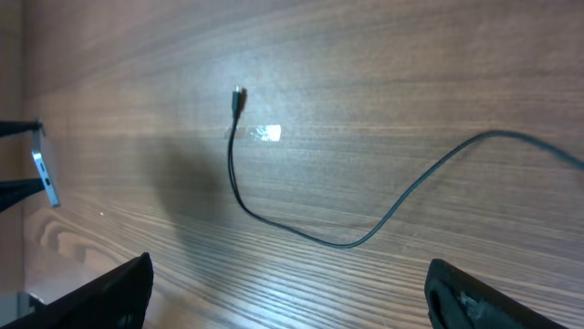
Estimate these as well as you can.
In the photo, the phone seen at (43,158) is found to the left of the gripper.
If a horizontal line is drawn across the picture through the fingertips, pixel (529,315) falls below it.
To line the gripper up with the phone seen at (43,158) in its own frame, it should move 26.3 cm left and 5.3 cm down.
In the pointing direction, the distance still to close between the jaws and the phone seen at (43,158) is 21.3 cm.
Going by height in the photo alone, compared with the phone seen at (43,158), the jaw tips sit lower.
